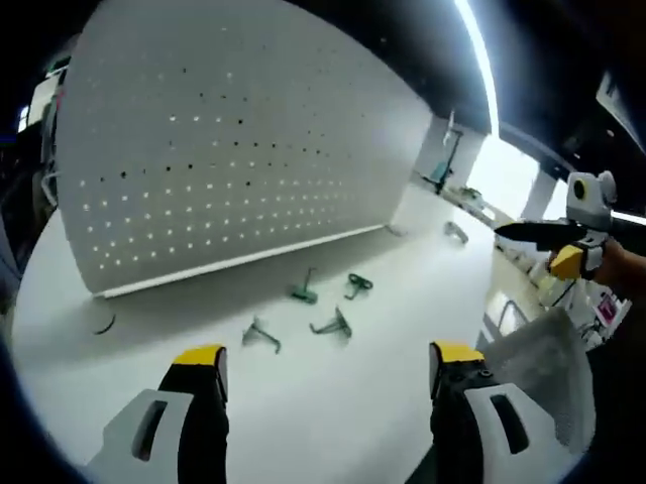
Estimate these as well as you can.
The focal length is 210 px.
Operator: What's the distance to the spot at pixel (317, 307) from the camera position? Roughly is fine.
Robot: 29 cm
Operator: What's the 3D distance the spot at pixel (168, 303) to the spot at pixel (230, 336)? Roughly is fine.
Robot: 9 cm
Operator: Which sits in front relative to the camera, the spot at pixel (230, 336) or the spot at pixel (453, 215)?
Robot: The spot at pixel (230, 336)
